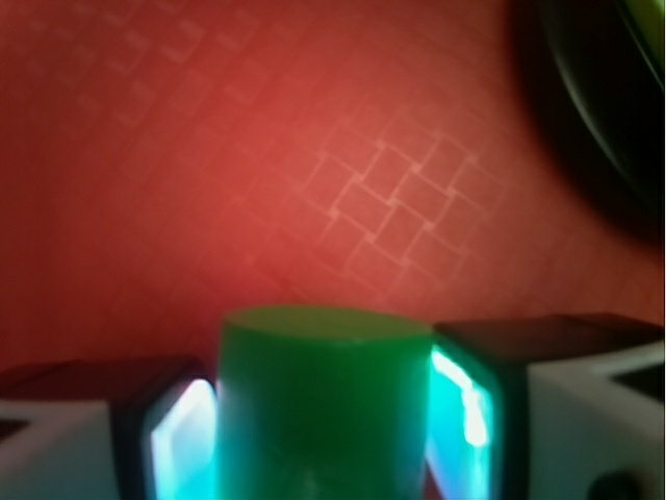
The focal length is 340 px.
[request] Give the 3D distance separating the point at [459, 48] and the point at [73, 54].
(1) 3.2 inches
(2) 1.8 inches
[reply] 1
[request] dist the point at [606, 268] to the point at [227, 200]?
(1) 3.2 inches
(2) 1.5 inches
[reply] 1
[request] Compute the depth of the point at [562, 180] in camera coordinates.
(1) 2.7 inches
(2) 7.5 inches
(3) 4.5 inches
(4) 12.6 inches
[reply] 1
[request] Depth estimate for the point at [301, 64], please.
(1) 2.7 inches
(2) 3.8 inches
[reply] 1
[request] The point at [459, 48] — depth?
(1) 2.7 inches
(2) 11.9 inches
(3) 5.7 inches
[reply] 1
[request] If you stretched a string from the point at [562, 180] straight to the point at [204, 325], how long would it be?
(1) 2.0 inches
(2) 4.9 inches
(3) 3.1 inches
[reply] 3
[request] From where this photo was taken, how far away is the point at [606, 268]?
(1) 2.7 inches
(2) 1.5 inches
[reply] 1
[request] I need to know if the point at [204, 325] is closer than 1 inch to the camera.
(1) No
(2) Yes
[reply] 1
